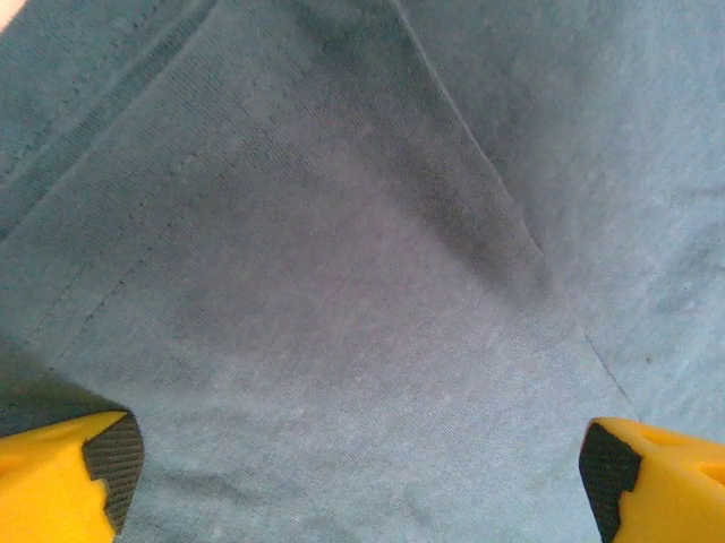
[INFO] Distance (the spot at (370,399), the spot at (593,234)) (inches): 3
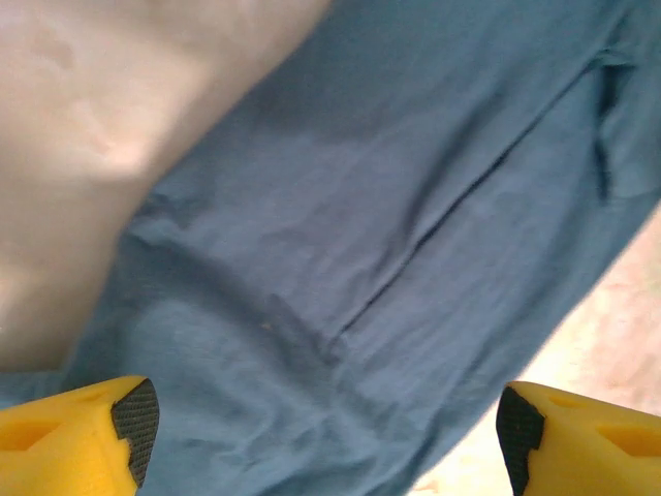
[INFO] Distance (the spot at (523,347), the spot at (243,352)) (inches): 7
